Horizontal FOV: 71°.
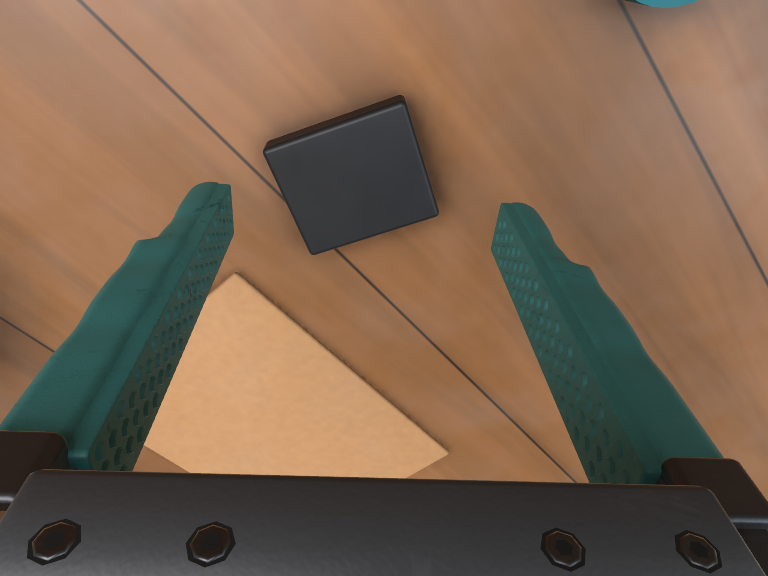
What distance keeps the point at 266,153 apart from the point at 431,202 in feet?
0.214

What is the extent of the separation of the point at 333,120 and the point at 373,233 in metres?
0.046

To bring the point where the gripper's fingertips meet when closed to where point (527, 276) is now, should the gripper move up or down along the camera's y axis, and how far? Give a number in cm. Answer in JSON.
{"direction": "down", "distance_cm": 1.9}

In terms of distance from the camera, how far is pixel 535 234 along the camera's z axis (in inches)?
5.78

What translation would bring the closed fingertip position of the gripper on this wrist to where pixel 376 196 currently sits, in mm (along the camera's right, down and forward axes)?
(3, -14, 42)

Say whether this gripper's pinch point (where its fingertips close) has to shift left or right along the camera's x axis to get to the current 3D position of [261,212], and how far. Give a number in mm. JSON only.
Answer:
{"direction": "left", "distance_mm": 46}

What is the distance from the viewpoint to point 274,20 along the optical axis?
185 mm

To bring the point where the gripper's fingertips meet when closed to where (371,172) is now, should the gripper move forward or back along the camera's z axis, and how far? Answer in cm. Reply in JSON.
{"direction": "forward", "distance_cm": 3.7}

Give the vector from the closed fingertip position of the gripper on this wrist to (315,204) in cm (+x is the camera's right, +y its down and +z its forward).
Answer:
(-2.1, -1.1, 4.3)

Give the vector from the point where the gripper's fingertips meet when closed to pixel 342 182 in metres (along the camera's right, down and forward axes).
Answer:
(-0.010, -0.019, 0.039)

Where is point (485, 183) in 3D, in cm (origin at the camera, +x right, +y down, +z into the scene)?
(4.2, -4.3, 22.1)

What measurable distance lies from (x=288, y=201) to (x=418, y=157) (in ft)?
0.173

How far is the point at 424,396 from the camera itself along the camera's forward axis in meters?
0.284

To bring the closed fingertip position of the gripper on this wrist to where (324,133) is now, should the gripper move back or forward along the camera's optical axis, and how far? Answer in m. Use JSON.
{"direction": "forward", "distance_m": 0.028}

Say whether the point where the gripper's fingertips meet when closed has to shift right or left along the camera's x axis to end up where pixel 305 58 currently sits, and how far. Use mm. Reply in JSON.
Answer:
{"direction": "left", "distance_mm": 23}

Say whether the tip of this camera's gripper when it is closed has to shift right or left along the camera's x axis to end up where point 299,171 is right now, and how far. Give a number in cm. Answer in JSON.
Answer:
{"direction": "left", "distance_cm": 2.6}

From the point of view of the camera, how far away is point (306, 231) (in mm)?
216

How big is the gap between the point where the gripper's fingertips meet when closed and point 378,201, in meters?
0.045

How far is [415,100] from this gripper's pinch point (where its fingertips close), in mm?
62

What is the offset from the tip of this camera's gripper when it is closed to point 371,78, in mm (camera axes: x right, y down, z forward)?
(1, -55, 30)
